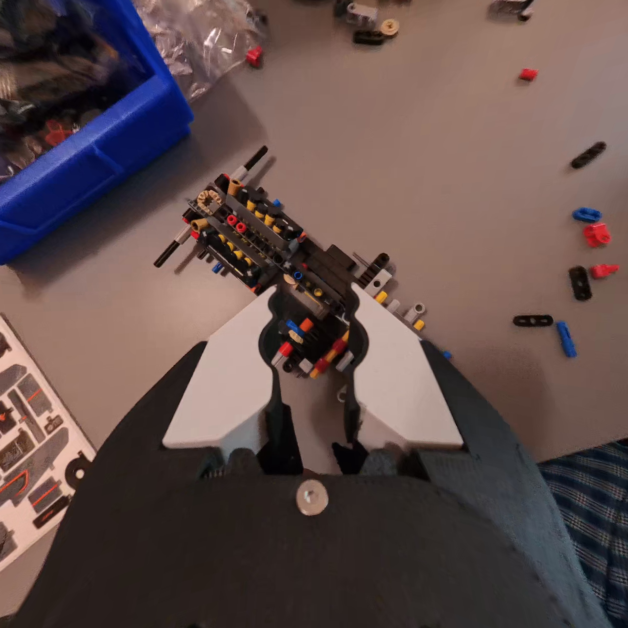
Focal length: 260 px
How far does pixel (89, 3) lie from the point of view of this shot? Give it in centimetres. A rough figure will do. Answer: Close to 15 centimetres.
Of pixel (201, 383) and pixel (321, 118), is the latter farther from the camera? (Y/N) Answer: Y
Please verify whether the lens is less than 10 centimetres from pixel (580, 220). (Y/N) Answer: N
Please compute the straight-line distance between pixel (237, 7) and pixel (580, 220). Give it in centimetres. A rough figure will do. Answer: Close to 31 centimetres.
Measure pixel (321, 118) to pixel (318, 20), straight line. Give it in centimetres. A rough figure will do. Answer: Estimated: 8 centimetres.
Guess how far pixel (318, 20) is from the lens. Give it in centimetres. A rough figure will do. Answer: The depth is 21 centimetres.
